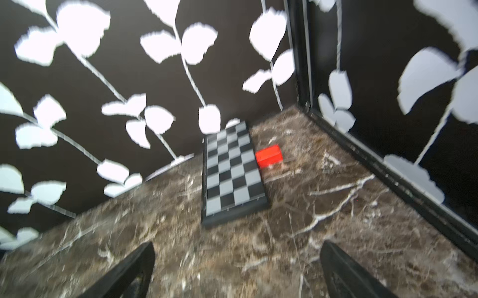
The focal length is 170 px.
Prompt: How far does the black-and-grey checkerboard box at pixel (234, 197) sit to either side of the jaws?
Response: 0.5 centimetres left

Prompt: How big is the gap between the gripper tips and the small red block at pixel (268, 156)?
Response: 30.7 centimetres

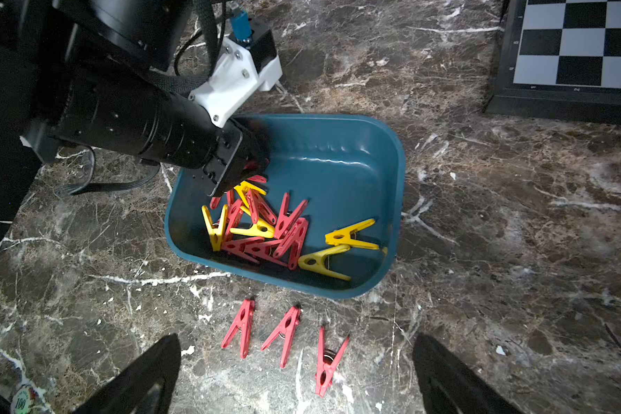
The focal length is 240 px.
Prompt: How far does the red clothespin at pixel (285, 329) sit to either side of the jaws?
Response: 1.1 centimetres left

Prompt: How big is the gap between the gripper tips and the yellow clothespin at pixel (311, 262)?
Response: 16.6 centimetres

